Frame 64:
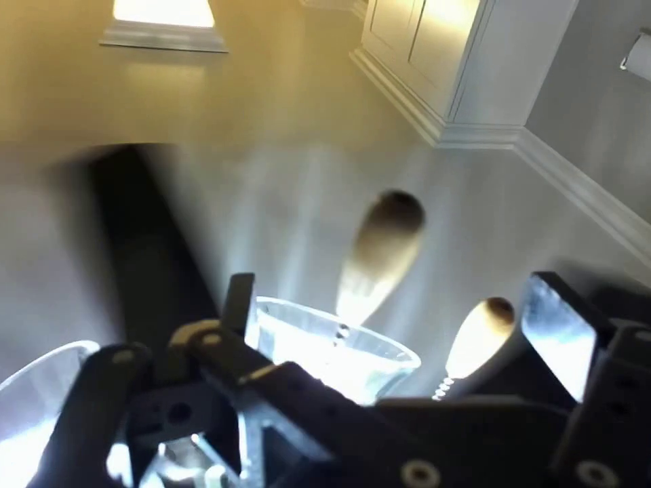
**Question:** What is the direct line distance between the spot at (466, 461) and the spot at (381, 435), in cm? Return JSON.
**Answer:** {"result_cm": 1.7}

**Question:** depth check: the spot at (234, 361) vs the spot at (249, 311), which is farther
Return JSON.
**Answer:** {"result": "spot at (249, 311)"}

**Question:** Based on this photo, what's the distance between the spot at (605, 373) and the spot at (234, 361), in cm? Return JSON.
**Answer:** {"result_cm": 7.5}

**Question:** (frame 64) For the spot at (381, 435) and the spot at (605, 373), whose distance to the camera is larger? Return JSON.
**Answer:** {"result": "spot at (605, 373)"}

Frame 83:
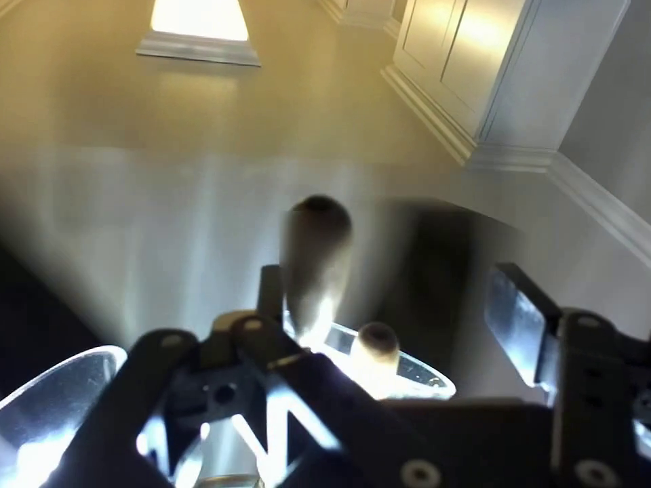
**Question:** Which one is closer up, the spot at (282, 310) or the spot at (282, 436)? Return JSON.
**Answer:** {"result": "spot at (282, 436)"}

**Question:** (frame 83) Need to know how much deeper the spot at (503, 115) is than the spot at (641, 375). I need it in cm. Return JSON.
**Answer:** {"result_cm": 161.8}

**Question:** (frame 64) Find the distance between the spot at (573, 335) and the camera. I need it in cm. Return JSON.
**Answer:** {"result_cm": 13.8}

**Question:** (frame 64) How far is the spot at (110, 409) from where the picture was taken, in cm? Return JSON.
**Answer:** {"result_cm": 9.0}

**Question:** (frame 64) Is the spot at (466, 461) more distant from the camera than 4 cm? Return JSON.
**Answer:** {"result": true}

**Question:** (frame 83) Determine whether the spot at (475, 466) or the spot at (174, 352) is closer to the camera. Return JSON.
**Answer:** {"result": "spot at (475, 466)"}

